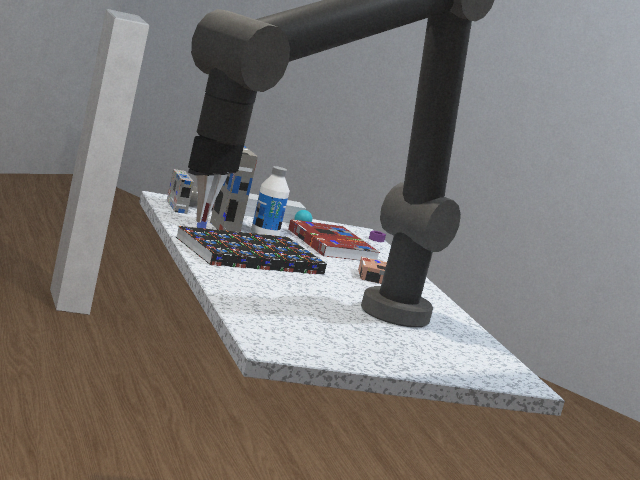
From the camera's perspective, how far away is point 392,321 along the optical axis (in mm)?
2484

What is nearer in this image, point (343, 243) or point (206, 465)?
point (343, 243)

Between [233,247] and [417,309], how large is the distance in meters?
0.39

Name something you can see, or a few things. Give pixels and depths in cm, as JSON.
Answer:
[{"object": "bottle", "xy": [271, 203], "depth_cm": 289.6}, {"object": "book", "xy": [332, 240], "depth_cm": 291.4}]

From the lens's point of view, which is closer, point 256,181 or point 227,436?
point 227,436

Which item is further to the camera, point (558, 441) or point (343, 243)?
point (558, 441)

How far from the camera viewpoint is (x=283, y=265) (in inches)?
104.74

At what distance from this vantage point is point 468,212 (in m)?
5.63

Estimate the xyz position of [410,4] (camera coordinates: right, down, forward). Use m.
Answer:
(0.145, -0.377, 2.232)

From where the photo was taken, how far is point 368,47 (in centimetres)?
592.5

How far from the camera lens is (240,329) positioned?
7.370 ft

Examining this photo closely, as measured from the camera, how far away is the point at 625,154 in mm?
5194

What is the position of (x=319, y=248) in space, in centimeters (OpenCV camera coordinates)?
(-0.1, 1.8, 287.7)

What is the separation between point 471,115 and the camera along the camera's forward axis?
5.61 m

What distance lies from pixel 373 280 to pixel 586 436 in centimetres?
236.8

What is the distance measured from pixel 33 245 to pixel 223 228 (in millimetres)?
2896

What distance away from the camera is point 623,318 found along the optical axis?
522.0cm

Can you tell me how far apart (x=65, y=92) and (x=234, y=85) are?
4.91 metres
